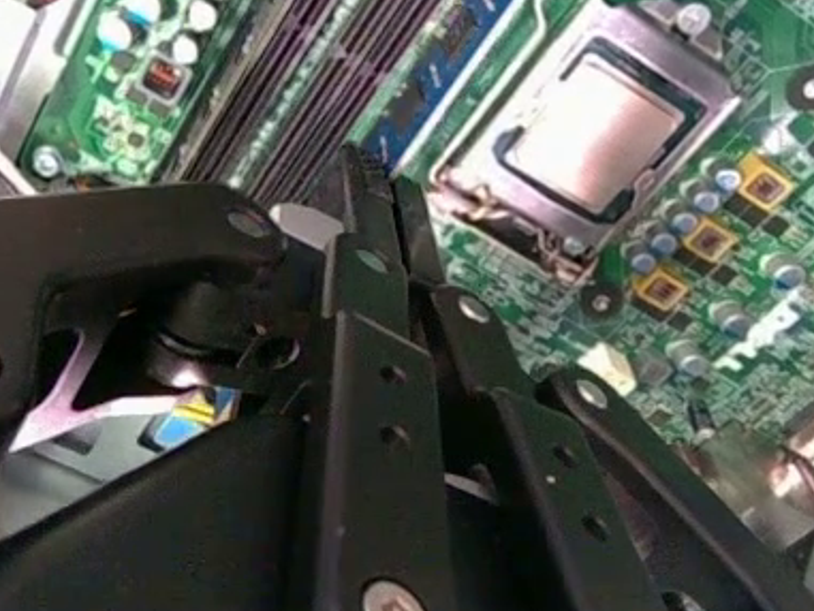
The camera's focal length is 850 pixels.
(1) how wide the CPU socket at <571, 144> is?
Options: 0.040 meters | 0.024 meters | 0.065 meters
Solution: 0.065 meters
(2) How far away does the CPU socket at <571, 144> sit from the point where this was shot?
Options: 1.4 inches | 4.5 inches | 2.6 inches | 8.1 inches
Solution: 8.1 inches
